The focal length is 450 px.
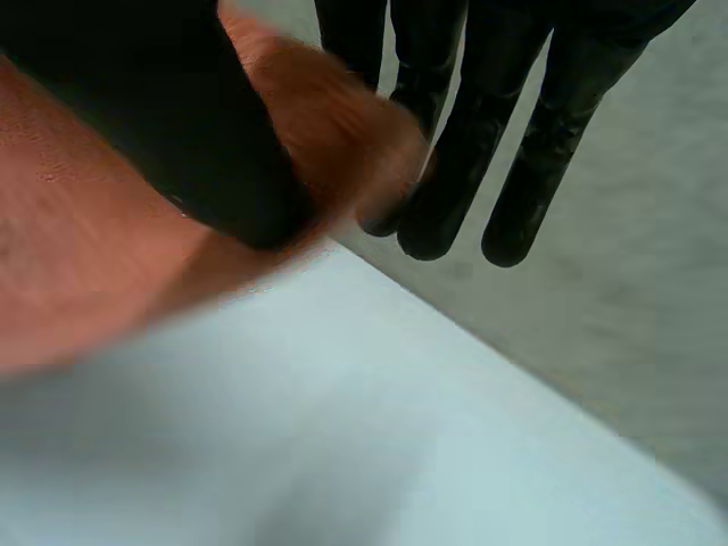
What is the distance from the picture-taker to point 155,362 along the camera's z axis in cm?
34.6

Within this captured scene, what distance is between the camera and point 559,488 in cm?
44.0

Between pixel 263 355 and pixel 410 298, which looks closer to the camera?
pixel 263 355

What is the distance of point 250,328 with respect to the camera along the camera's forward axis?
433 millimetres

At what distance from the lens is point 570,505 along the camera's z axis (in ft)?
1.390

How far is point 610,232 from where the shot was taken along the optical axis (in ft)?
1.835

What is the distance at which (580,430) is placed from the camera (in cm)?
56.3

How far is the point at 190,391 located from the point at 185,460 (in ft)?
0.194

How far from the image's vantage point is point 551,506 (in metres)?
0.411

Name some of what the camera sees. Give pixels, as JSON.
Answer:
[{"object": "towel", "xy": [91, 239]}]

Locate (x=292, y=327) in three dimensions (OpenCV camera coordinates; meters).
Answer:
(-0.070, 0.060, 0.467)

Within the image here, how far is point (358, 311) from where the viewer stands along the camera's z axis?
563 millimetres

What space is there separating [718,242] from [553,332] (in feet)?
0.705

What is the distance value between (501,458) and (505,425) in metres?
0.061

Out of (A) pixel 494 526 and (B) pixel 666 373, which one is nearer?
(A) pixel 494 526

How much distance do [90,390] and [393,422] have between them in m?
0.247

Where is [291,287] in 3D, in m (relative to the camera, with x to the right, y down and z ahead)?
(-0.081, 0.021, 0.535)
